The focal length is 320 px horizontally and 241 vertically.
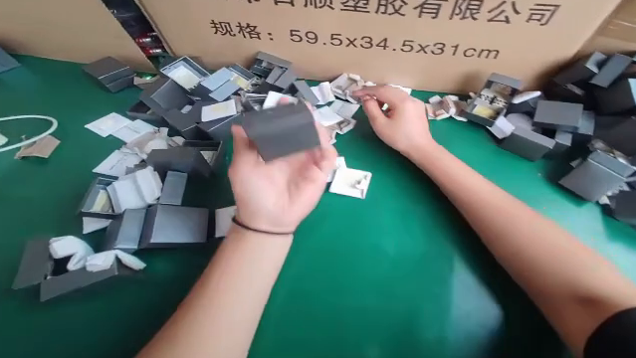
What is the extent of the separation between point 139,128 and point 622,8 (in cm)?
61.9

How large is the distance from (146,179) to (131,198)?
0.034 meters

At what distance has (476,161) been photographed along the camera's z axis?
1.396ft

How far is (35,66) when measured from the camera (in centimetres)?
55.7

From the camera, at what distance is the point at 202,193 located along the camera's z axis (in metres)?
0.366

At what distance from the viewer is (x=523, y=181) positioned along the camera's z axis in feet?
1.287

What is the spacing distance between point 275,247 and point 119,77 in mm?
411

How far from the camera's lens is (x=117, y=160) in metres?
0.420

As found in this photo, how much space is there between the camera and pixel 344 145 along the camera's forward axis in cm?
42.2

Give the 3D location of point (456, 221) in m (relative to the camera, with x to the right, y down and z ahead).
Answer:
(0.148, 0.060, 0.343)

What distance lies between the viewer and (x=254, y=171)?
284mm

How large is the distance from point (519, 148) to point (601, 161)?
0.089 meters

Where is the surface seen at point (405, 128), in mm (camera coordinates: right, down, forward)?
(98, -74, 339)

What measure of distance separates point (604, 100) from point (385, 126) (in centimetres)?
29.1

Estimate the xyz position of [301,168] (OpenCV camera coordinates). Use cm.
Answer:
(-1.3, -1.5, 30.4)

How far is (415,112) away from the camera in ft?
1.102

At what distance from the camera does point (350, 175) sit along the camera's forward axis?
1.252ft
